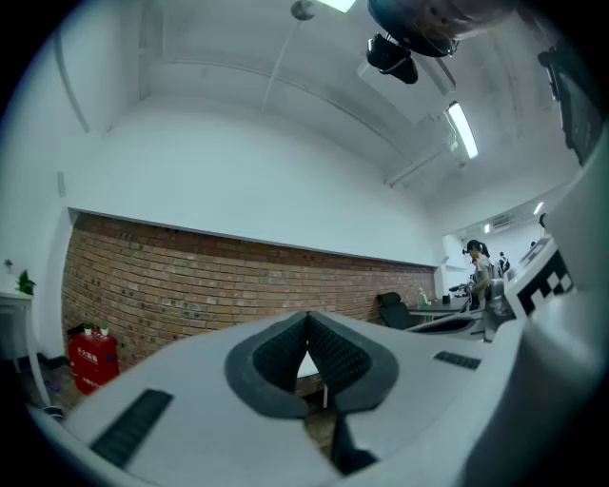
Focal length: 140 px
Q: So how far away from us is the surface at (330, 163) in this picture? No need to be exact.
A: The camera sees the surface at (330, 163) at a depth of 1.6m.
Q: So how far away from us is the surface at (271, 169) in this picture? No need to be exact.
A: The camera sees the surface at (271, 169) at a depth of 1.2m.
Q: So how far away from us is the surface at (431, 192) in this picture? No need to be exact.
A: The camera sees the surface at (431, 192) at a depth of 2.6m.
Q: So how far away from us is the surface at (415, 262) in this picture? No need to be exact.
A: The camera sees the surface at (415, 262) at a depth of 1.9m.
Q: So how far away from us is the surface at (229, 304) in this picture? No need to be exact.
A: The camera sees the surface at (229, 304) at a depth of 0.9m.
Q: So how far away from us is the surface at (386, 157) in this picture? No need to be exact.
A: The camera sees the surface at (386, 157) at a depth of 2.1m.
